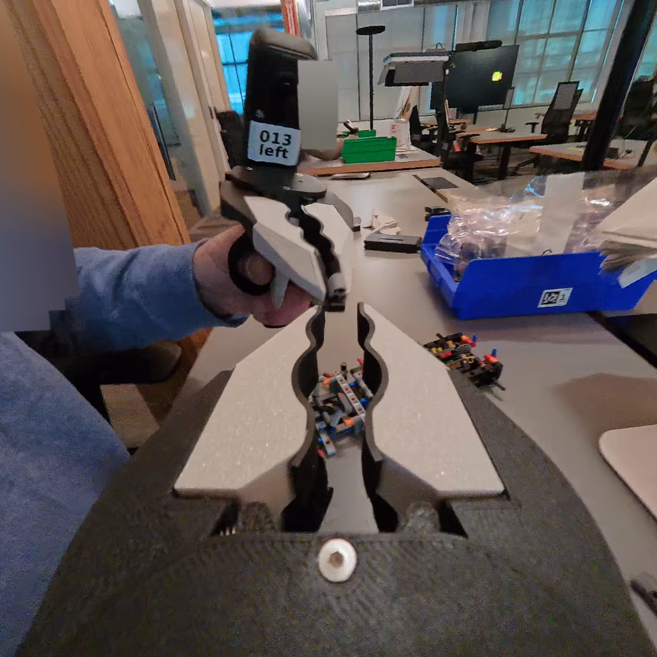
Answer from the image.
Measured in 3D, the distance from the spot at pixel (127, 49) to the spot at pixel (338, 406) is 470.3cm.
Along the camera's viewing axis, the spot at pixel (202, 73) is 426.5cm out.
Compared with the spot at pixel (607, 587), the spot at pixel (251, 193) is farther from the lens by 17.7cm.
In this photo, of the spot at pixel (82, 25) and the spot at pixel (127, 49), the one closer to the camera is the spot at pixel (82, 25).
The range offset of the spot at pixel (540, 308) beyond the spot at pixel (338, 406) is 15.4cm.
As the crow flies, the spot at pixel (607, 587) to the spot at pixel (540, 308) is 50.9cm.
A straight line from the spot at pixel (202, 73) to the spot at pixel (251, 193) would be 534.9cm long.
